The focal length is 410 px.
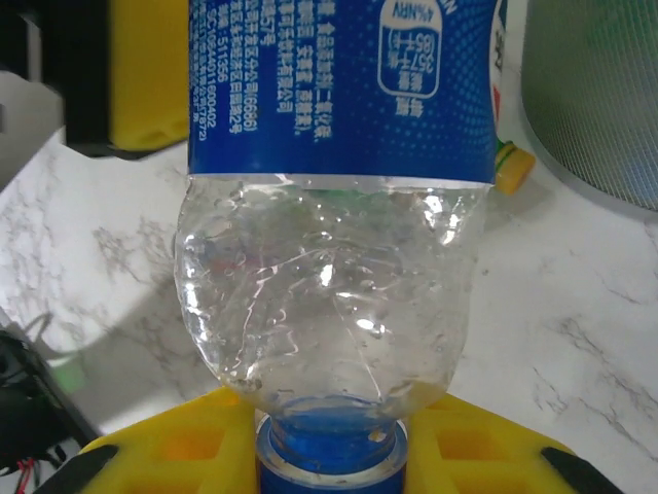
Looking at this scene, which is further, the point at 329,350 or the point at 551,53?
the point at 551,53

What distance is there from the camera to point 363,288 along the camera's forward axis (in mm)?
64

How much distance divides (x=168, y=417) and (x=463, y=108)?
0.241 ft

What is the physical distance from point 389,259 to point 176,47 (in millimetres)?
113

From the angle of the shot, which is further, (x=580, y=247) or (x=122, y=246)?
(x=122, y=246)

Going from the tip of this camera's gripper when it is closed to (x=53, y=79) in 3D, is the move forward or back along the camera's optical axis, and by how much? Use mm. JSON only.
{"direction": "forward", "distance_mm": 36}

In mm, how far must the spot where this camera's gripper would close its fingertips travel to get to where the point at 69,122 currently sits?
120

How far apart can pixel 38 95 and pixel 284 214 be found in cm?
58.8

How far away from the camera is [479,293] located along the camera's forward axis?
0.273m

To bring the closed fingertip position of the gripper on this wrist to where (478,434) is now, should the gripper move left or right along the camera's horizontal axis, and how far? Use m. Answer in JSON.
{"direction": "right", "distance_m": 0.026}

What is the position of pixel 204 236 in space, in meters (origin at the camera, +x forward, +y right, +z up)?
(0.067, -0.021, 0.002)

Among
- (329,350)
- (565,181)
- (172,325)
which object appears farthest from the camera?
(172,325)

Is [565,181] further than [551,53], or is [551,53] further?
[565,181]

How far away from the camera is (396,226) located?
2.50 inches

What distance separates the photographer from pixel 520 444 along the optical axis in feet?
0.224

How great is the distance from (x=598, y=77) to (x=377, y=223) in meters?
0.202

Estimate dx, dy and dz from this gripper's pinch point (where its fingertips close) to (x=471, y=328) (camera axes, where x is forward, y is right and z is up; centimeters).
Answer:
(17.4, 9.4, -1.6)

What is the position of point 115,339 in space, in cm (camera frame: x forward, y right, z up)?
(34.2, -18.1, -7.5)

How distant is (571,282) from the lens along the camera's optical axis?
0.260 meters

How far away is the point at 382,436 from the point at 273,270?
34mm

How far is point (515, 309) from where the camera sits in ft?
0.865

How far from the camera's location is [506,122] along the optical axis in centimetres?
31.3

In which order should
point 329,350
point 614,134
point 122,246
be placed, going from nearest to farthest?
point 329,350 → point 614,134 → point 122,246

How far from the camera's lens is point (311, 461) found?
0.065 metres

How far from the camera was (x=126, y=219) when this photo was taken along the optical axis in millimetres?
390

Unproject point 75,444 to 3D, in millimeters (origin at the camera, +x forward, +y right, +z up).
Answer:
(318, -201, -154)

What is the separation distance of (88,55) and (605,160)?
0.867ft
